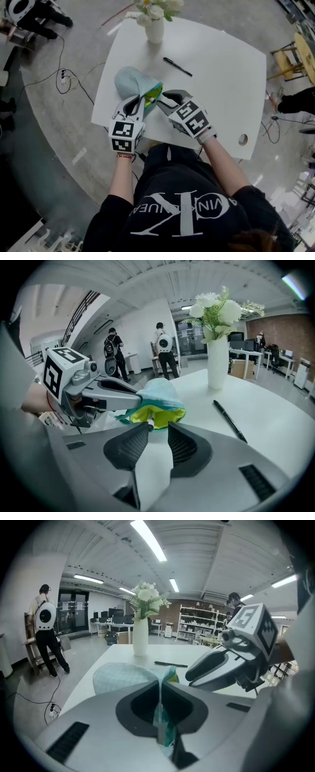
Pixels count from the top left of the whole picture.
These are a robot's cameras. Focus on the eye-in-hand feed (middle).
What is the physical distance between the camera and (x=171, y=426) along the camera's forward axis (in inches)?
3.72

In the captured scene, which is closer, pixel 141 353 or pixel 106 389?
pixel 106 389

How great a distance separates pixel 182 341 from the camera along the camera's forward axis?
3958mm

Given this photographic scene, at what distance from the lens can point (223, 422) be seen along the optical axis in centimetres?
13.0

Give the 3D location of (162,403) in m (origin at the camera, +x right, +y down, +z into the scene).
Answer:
(0.008, 0.031, 0.132)

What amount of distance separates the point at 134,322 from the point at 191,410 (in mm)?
3366

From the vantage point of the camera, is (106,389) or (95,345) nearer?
(106,389)

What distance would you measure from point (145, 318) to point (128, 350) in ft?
4.645

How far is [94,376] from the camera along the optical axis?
0.414 ft

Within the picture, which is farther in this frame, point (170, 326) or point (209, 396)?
point (170, 326)

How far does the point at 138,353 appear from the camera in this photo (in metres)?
2.779

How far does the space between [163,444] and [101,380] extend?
0.183 meters

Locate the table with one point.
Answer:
(265,412)

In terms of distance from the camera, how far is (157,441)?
0.137 meters

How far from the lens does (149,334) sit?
93.92 inches

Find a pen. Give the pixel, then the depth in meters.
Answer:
(149,418), 0.145 meters

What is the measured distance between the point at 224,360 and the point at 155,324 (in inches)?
114.23

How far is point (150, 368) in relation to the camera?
3006 mm

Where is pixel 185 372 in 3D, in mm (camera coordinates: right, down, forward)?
(1041, -521, 2715)
